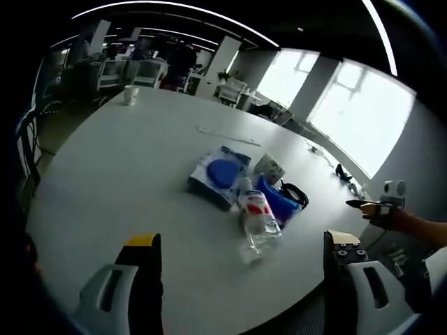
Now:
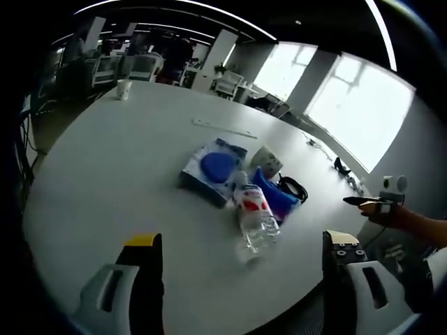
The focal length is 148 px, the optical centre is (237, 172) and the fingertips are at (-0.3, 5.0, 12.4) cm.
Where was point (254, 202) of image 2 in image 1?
[257, 206]
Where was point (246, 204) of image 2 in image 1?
[250, 208]
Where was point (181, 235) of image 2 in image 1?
[188, 236]
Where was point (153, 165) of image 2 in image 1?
[161, 170]
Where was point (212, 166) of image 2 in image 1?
[218, 172]
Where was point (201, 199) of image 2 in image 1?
[207, 203]
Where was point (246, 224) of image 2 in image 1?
[250, 227]
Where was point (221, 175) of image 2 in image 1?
[227, 181]
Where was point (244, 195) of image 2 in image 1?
[248, 200]
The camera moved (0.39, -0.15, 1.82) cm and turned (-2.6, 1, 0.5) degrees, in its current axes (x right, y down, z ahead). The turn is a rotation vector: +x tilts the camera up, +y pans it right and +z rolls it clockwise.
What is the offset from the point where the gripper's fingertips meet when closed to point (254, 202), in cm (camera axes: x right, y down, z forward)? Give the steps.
Match in image 1: (257, 206)
Lens distortion: small
With the camera's turn undone = (257, 206) rotated by (2.6, -1, -0.5) degrees = (254, 199)
Parallax in y = 199 - 202 = -3 px, too small to triangulate
Estimated depth: about 24.5 cm
Right of the camera: about 2.8 cm
Down from the camera: about 5.2 cm
From the fingertips = (right, down, depth) - fingertips = (2.8, 5.2, 24.5) - (-0.3, 5.0, 12.4) = (3.1, 0.2, 12.1) cm
Would the fingertips close on that exact spot? no
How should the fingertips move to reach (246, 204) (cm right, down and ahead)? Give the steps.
Match in image 1: (250, 208)
Lens distortion: small
With the camera's turn undone = (250, 208) rotated by (2.6, -1, -0.5) degrees = (248, 201)
Parallax in y = 201 - 204 = -3 px, too small to triangulate
Estimated depth: about 24.5 cm
Right of the camera: about 1.5 cm
Down from the camera: about 5.5 cm
From the fingertips = (right, down, depth) - fingertips = (1.5, 5.5, 24.5) - (-0.3, 5.0, 12.4) = (1.8, 0.5, 12.1) cm
Would the fingertips close on that exact spot? no
